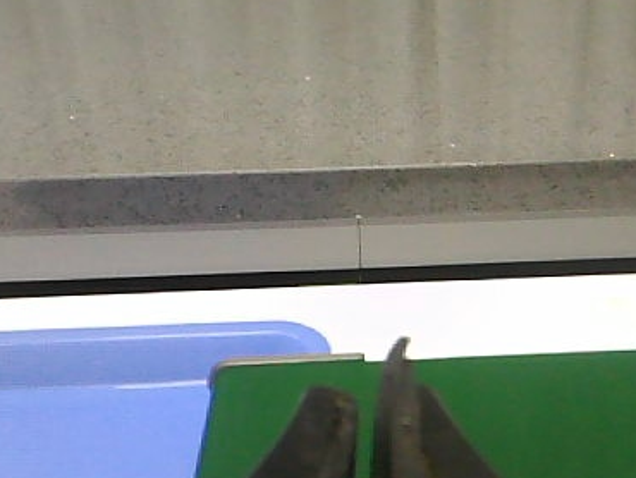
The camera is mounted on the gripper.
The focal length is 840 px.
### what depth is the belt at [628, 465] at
36.0 centimetres.

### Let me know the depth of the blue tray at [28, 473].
47.5 centimetres.

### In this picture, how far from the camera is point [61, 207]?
60.5 centimetres.

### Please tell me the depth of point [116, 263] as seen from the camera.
63.5 centimetres.

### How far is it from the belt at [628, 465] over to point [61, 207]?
41.6 centimetres.

